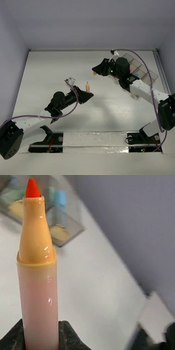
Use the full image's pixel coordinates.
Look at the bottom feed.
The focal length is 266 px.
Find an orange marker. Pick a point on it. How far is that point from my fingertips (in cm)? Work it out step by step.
Where the fingertips would meet: pixel (44, 325), depth ~ 14.9 cm
Orange marker: pixel (37, 279), depth ~ 9.3 cm
Forward = object depth - fingertip depth = 9.3 - 14.9 = -5.6 cm
Right of the fingertips ~ 0.0 cm
Down from the fingertips ~ -2.2 cm
Total distance = sqrt(forward**2 + right**2 + down**2) = sqrt((-5.6)**2 + 0.0**2 + (-2.2)**2) = 6.0 cm
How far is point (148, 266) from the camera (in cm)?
73.3
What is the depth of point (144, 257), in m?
0.726
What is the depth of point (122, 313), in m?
0.577
